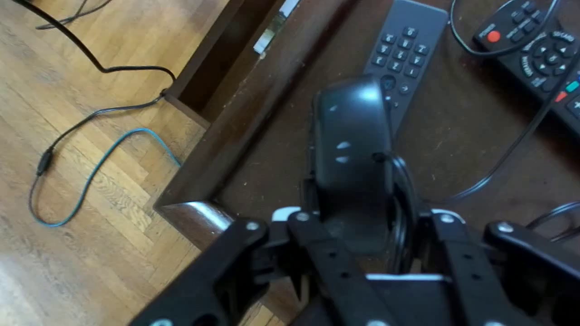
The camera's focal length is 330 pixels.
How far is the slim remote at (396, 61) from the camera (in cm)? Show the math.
Real size ~ 4.3 cm
Opposite edges: (372, 51), (423, 74)
Size in the image = sqrt((423 - 372)**2 + (74 - 51)**2) = 56 px
Distance from the camera = focal length * real size / size in the image = 330 * 4.3 / 56 = 25.3 cm
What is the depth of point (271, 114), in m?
0.30
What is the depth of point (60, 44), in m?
1.17
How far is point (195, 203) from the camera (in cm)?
29.1
